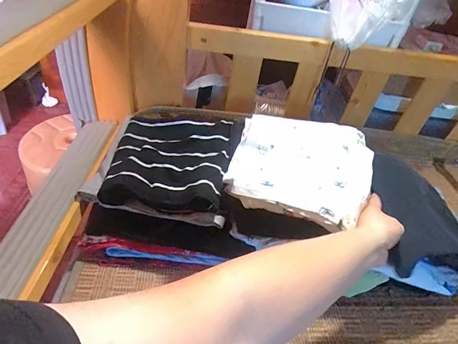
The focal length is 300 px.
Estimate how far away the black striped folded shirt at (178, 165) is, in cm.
50.3
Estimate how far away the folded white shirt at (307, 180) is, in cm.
46.7
